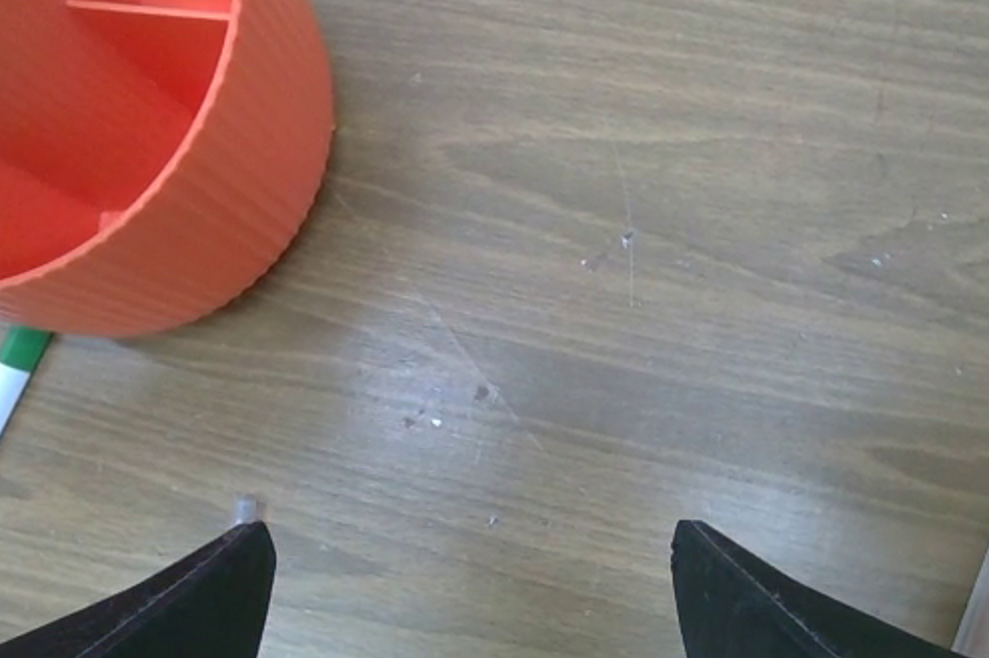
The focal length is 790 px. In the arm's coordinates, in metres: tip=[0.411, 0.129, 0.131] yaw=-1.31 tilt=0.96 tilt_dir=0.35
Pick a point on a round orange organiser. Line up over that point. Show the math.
Round orange organiser: pixel (123, 113)
Spot straight below the gripper: (522, 526)
Offset right in the picture ≈ -0.104 m
Offset up in the picture ≈ 0.117 m
Picture right, in the arm's axes = (cos(yaw), sin(yaw)) = (cos(-1.31), sin(-1.31)) = (0.258, -0.966)
Picture up, in the arm's axes = (-sin(yaw), cos(yaw)) = (0.966, 0.258)
Move = offset right * picture right + offset up * picture up = -0.104 * (0.258, -0.966) + 0.117 * (0.966, 0.258) = (0.086, 0.131) m
Target = tip + move = (0.411, 0.129) + (0.086, 0.131) = (0.497, 0.260) m
Distance to move = sqrt(0.086^2 + 0.131^2) = 0.157 m
Already lined up (within 0.02 m)? 0.157 >= 0.02, so no
